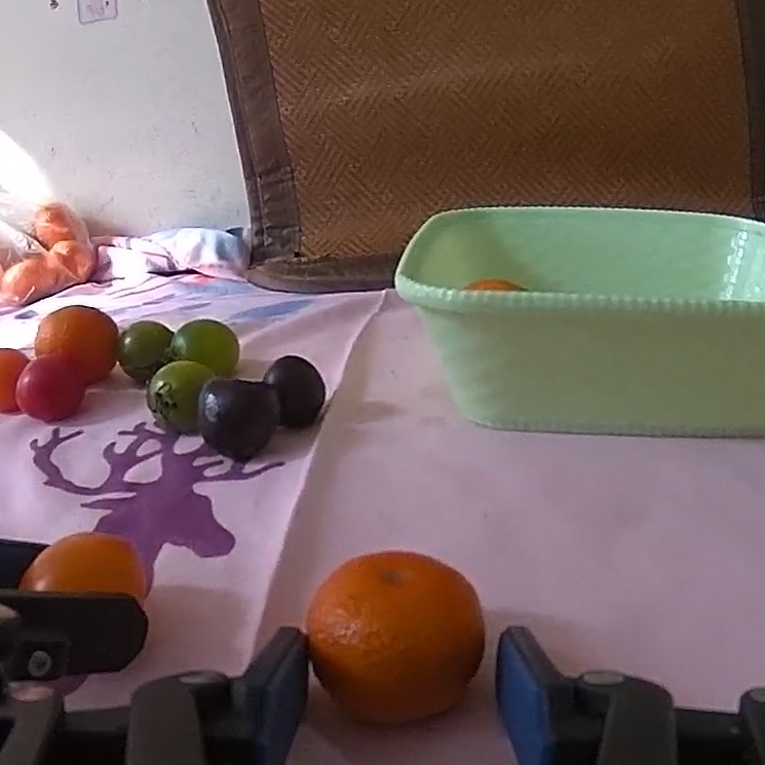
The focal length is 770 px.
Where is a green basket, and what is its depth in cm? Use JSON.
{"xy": [652, 322], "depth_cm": 22.4}
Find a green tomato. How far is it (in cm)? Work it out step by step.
Pixel: (201, 341)
Edges: (175, 333), (240, 356)
Span in pixels = √((240 - 175)² + (356 - 333)²) = 69 px
True span ≈ 2.9 cm
Depth = focal length · true span / span in pixels = 770 · 2.9 / 69 = 32.4 cm
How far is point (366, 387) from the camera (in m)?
0.30
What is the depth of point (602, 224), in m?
0.36
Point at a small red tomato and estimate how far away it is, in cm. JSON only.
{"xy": [47, 387], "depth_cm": 29.1}
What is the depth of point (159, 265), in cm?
53.5
